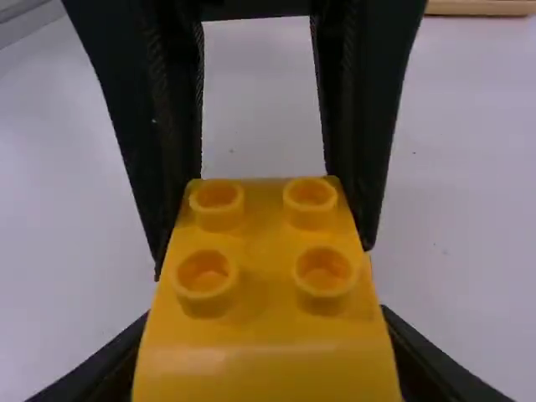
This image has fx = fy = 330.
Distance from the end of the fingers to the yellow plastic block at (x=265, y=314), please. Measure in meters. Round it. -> 0.05 meters.
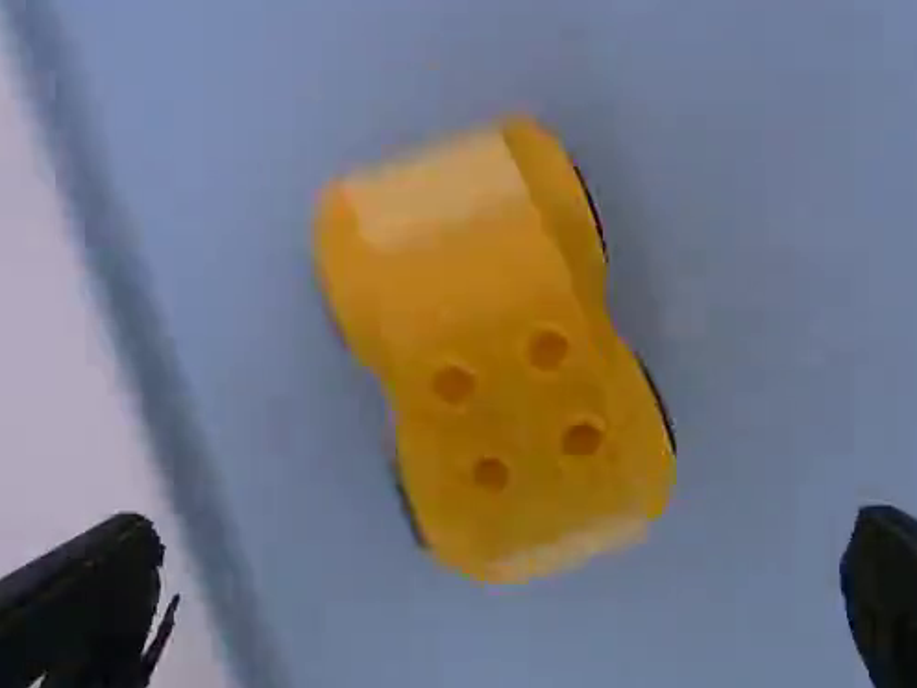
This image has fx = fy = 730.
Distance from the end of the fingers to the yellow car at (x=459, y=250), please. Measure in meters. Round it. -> 0.05 meters.
